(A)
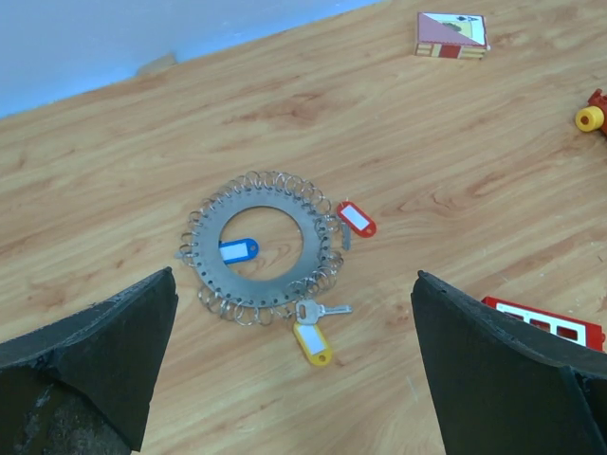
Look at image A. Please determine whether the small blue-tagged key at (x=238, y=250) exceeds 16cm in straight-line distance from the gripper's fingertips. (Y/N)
Y
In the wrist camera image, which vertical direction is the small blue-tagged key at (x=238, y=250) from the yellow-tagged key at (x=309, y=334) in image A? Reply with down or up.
Up
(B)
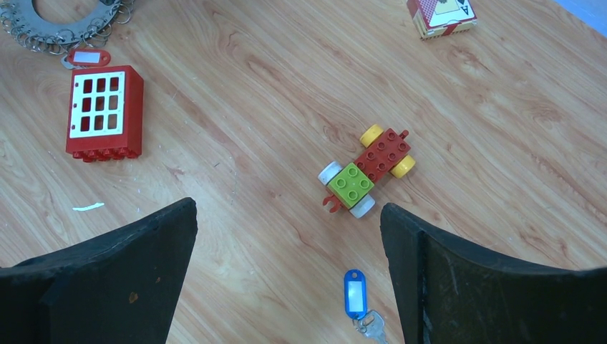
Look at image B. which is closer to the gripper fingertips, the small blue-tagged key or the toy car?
The toy car
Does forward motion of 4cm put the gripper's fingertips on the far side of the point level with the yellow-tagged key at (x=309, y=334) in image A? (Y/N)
N
